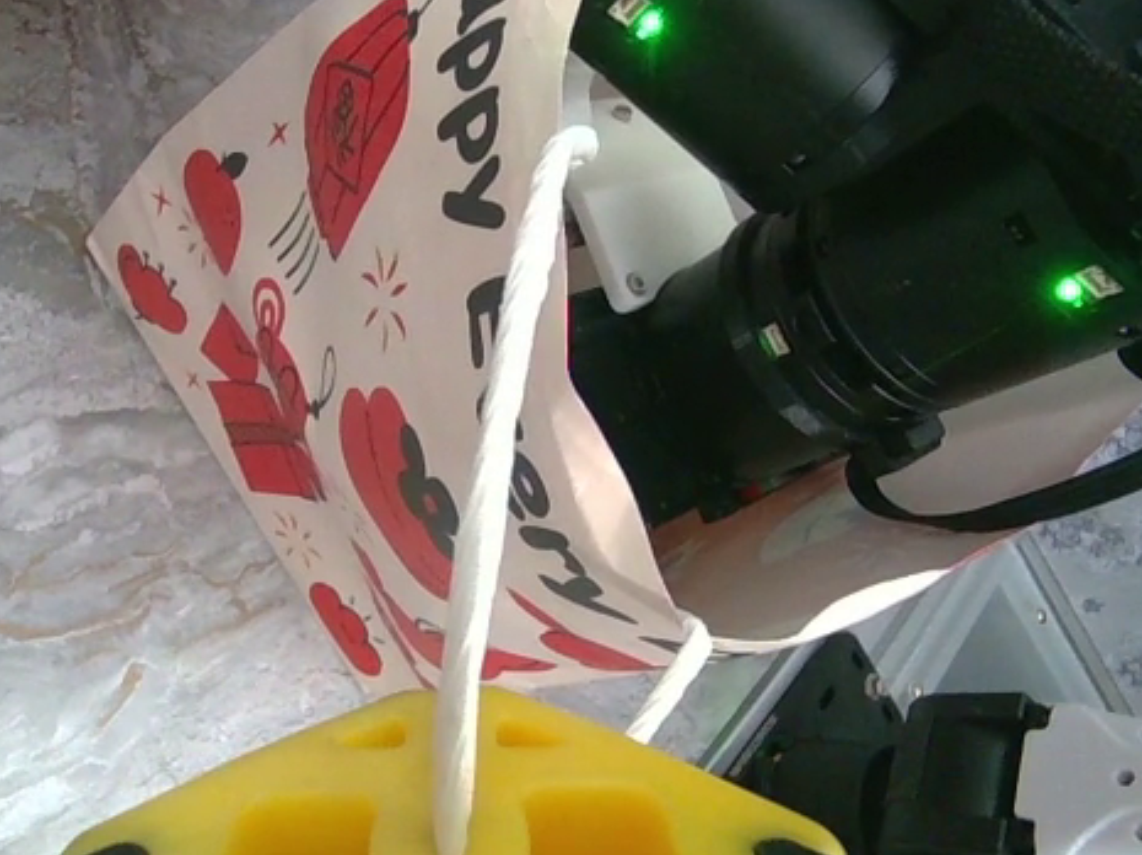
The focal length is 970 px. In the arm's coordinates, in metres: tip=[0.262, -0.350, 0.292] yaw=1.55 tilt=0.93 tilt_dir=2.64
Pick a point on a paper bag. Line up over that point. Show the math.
Paper bag: at (345, 421)
Where the gripper would land: (6, 726)
Gap right in the picture ≈ 0.043 m
Gap up in the picture ≈ 0.069 m
Picture right, in the arm's axes = (cos(yaw), sin(yaw)) = (cos(1.55), sin(1.55)) = (0.021, 1.000)
Picture up, in the arm's axes = (-sin(yaw), cos(yaw)) = (-1.000, 0.021)
Move = gap right * picture right + gap up * picture up = 0.043 * (0.021, 1.000) + 0.069 * (-1.000, 0.021) = (-0.068, 0.044) m
New position = tip + move = (0.262, -0.350) + (-0.068, 0.044) = (0.194, -0.306) m
Length of the move = sqrt((-0.068)^2 + 0.044^2) = 0.081 m
Lined up to begin with (within 0.02 m)? 0.081 >= 0.02, so no
